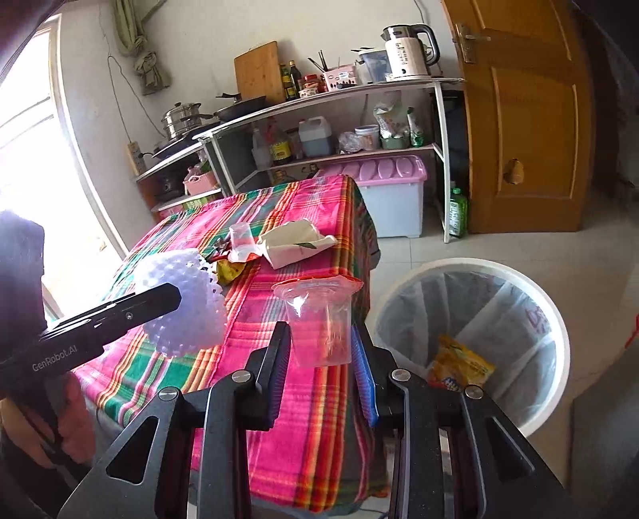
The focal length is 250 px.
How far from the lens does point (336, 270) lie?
26.5 cm

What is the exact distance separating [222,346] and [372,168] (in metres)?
1.050

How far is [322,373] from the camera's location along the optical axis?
0.173 metres

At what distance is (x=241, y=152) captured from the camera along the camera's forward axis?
1.168 meters

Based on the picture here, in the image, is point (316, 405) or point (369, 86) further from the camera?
point (369, 86)

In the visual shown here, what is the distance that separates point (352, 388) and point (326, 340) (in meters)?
0.093

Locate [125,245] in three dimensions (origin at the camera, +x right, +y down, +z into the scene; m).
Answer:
(-1.189, -0.143, 1.172)

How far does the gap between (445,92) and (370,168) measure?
0.591m

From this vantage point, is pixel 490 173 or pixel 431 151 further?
pixel 431 151

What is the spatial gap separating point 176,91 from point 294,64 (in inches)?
35.01

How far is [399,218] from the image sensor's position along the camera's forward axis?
1.028m

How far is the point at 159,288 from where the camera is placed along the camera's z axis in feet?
0.420

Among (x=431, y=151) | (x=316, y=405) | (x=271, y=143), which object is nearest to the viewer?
(x=316, y=405)

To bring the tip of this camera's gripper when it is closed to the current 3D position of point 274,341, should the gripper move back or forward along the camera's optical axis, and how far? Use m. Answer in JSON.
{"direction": "back", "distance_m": 0.030}

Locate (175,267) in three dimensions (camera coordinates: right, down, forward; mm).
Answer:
(-93, -1, 142)

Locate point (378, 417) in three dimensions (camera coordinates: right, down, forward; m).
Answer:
(0.018, 0.045, 0.063)

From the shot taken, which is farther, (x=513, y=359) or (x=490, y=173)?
(x=490, y=173)

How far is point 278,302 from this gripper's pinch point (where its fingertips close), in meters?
0.124

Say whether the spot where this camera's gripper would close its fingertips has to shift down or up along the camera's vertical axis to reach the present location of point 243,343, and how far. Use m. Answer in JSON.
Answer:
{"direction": "down", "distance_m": 0.034}

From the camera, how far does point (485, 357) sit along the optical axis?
28.3 centimetres

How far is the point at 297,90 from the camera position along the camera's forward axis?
1.040 meters

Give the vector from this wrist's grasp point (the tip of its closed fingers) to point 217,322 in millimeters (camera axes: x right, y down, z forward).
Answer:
(-69, 0, 24)

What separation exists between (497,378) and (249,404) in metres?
0.357

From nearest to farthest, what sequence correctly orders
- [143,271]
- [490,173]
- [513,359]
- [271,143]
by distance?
[143,271] → [513,359] → [490,173] → [271,143]

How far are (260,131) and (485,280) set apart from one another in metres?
1.276

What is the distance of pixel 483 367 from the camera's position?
25.7 cm

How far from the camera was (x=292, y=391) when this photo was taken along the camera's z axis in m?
0.167
